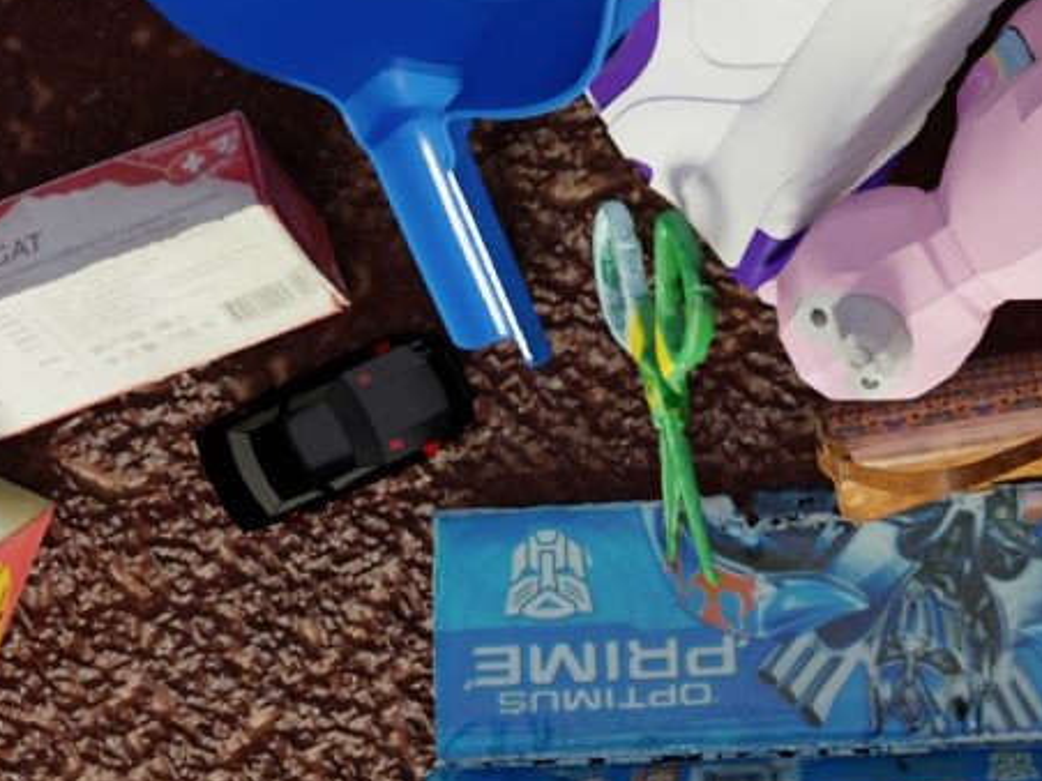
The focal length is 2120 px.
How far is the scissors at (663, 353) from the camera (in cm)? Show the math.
Opposite edges: (621, 202), (716, 584)
Actual size parallel to the image plane: about 12.3 cm
Size in pixels = sqrt((716 - 621)^2 + (584 - 202)^2) = 394 px
Depth = focal length * actual size / size in pixels = 2120 * 12.3 / 394 = 66.2 cm
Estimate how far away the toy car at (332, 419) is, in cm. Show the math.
Opposite edges: (213, 488), (461, 369)
Actual size parallel to the image plane: about 8.9 cm
Size in pixels = sqrt((461 - 213)^2 + (488 - 369)^2) = 275 px
Depth = focal length * actual size / size in pixels = 2120 * 8.9 / 275 = 68.6 cm
